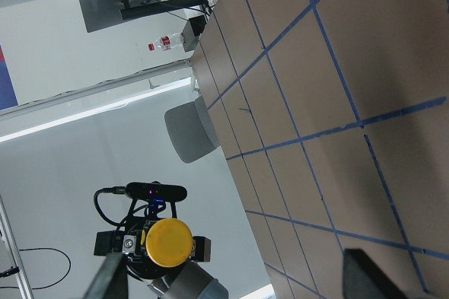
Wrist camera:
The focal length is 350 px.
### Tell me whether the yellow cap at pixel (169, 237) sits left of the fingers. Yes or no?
Yes

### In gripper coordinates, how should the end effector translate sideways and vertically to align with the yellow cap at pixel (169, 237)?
Left by 4.4 cm and down by 4.6 cm

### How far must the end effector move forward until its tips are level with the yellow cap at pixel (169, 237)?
13.1 cm

